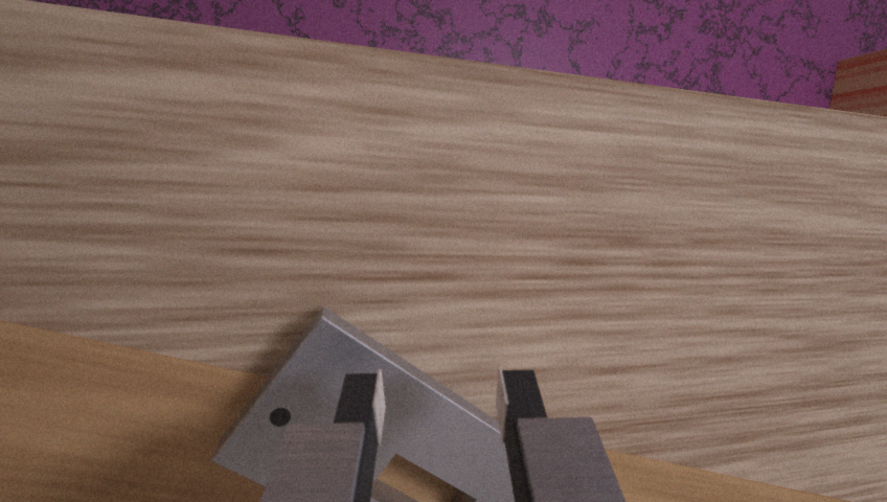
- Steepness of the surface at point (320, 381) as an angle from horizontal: 0°
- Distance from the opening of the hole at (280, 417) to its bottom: 0.9 centimetres
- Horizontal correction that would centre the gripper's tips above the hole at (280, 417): 5.6 centimetres
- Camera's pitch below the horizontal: 73°
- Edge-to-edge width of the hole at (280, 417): 0.7 centimetres
